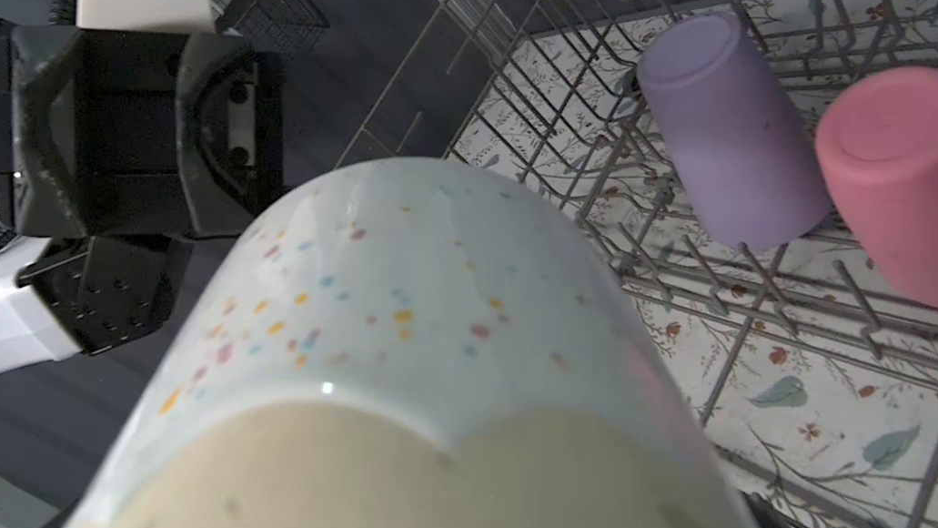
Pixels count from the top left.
Q1. Does the right half of the photo contain less or more of the lilac cup than the left half?
A1. more

Q2. When the lilac cup is dragged toward the photo's centre, which side of it leads, right or left?
A2. left

